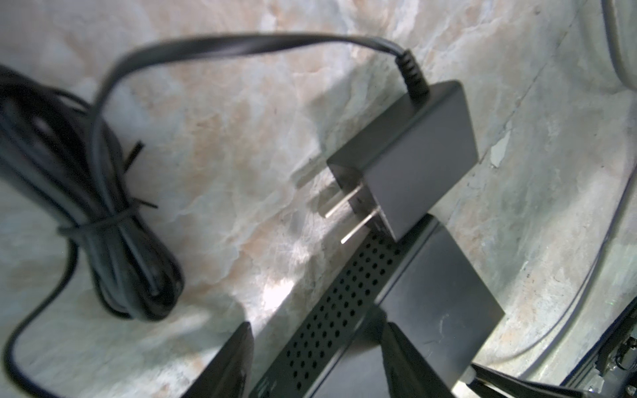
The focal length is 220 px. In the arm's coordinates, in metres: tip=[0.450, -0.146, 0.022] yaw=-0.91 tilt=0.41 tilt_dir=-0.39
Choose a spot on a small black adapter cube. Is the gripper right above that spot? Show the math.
Small black adapter cube: at (412, 154)
Going straight down, the gripper lands at: (309, 330)
Gap right in the picture: about 0.033 m
Gap up in the picture: about 0.069 m
Picture right, in the arm's axes = (cos(yaw), sin(yaw)) = (cos(-0.91), sin(-0.91)) = (0.614, -0.790)
Picture up, in the arm's axes = (-sin(yaw), cos(yaw)) = (0.790, 0.614)
Move = gap right * picture right + gap up * picture up = 0.033 * (0.614, -0.790) + 0.069 * (0.790, 0.614) = (0.075, 0.016) m
New position = tip + move = (0.450, -0.146) + (0.075, 0.016) = (0.525, -0.130) m
Length of the move = sqrt(0.075^2 + 0.016^2) = 0.077 m
Lined up (within 0.02 m)? 0.077 >= 0.02, so no
